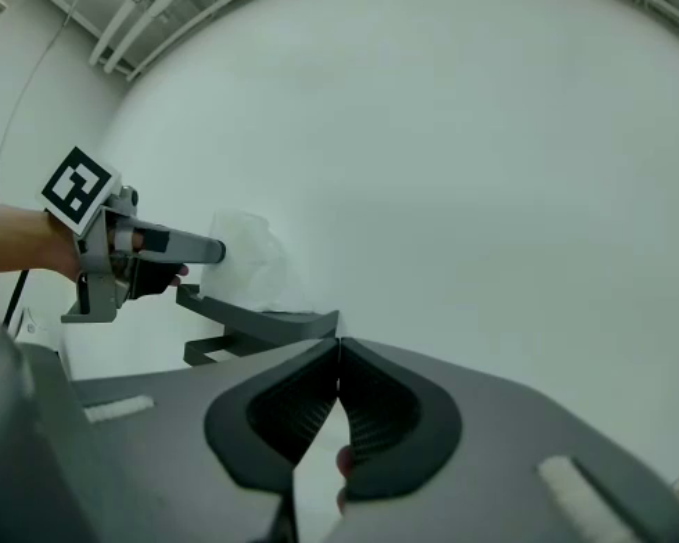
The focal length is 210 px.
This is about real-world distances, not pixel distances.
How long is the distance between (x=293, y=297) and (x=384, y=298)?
0.115 metres

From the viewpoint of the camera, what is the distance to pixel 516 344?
0.204 metres

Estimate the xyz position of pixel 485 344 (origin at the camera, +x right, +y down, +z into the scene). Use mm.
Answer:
(170, 91, 216)

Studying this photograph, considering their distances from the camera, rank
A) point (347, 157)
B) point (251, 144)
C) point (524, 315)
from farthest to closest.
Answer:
point (251, 144)
point (347, 157)
point (524, 315)

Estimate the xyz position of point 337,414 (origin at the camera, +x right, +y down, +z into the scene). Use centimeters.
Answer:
(-0.3, 19.7, 26.5)

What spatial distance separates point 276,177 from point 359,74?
8.96 inches

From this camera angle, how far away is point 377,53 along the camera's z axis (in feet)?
0.806

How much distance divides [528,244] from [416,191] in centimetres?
15.2

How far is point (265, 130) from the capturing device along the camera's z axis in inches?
11.85

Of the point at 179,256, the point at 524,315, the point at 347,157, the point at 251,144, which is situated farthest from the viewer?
the point at 251,144

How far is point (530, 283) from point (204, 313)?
372 millimetres

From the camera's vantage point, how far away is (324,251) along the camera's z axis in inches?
10.58

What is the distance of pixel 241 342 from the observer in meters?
0.310

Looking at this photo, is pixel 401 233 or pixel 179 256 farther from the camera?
pixel 401 233

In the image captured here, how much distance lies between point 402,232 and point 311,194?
0.438 ft

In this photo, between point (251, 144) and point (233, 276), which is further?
point (251, 144)

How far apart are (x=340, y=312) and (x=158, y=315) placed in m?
0.415

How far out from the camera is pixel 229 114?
13.15 inches

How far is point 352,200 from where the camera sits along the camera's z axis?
0.257 m

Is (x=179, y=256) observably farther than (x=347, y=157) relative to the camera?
No

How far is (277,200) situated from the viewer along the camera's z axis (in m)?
0.288

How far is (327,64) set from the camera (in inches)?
10.71

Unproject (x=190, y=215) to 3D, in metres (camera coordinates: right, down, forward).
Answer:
(-0.291, -0.101, 0.348)
